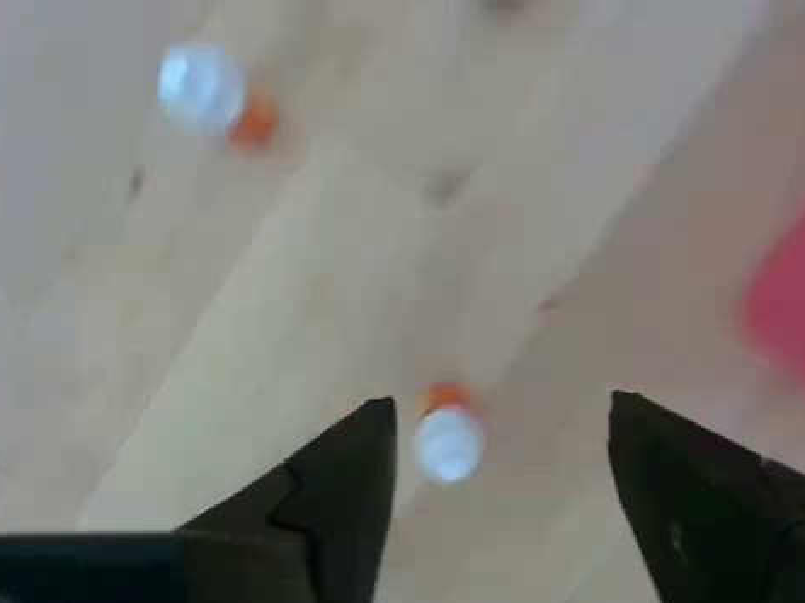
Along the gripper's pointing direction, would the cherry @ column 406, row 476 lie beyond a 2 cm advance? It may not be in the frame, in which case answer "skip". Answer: skip
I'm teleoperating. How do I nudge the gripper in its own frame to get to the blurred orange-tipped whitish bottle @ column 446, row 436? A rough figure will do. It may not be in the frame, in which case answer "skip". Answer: left: 1 cm, down: 3 cm, forward: 3 cm
